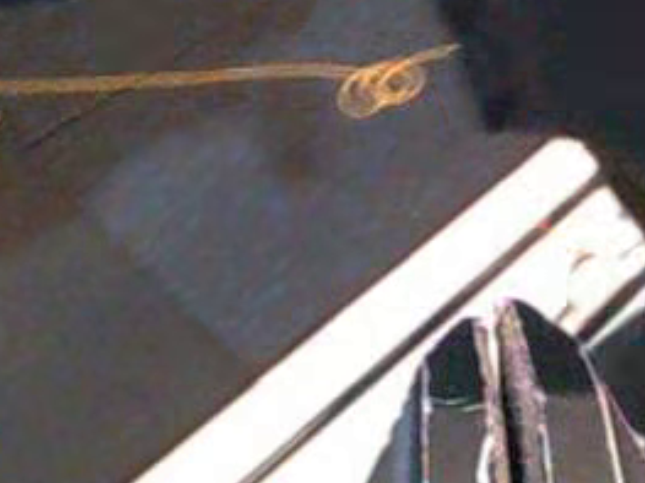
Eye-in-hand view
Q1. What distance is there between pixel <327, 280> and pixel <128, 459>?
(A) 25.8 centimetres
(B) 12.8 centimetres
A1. (A)

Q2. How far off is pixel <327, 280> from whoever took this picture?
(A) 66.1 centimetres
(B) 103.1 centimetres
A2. (B)

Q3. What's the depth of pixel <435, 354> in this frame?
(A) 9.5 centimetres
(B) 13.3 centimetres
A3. (A)

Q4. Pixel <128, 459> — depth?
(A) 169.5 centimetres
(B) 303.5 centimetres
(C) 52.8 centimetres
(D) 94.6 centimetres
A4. (D)

